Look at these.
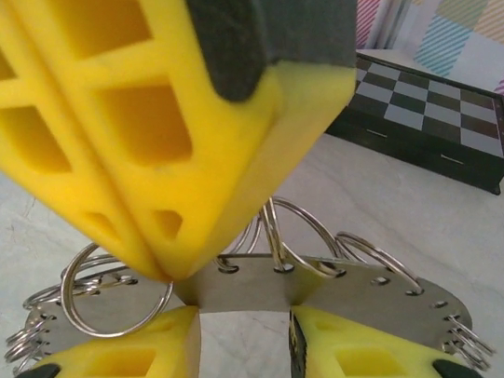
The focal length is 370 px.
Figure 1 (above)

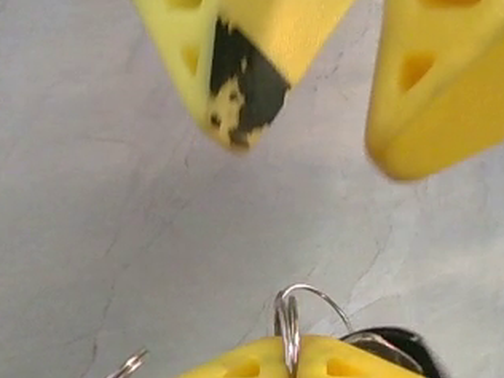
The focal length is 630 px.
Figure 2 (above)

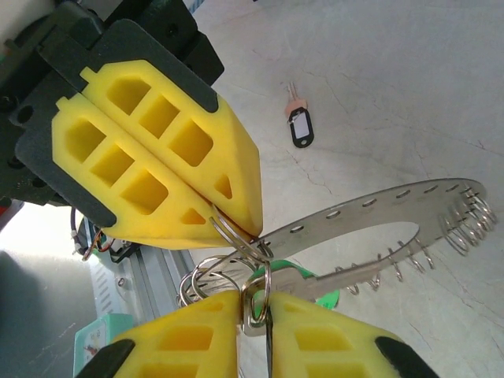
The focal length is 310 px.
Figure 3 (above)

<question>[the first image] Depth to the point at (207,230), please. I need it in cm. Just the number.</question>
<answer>4.5</answer>
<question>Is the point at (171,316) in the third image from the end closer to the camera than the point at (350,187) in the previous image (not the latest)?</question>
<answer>Yes.</answer>
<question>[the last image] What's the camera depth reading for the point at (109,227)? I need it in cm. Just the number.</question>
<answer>8.7</answer>
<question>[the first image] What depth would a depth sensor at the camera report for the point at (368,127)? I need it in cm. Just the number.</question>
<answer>40.1</answer>
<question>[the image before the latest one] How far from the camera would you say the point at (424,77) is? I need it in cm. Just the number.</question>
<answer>8.5</answer>
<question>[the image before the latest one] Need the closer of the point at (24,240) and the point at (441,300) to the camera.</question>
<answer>point at (441,300)</answer>
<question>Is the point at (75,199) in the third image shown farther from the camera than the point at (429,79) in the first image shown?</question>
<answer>No.</answer>
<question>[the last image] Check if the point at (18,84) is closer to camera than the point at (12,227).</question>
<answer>Yes.</answer>
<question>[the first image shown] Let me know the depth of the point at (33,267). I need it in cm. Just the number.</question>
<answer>23.7</answer>
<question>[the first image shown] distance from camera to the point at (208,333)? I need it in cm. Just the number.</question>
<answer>22.3</answer>
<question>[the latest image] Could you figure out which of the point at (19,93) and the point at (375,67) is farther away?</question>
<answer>point at (375,67)</answer>
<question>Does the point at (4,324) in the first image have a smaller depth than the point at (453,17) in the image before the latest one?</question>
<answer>No.</answer>
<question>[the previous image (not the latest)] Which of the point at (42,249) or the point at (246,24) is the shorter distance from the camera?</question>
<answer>point at (246,24)</answer>
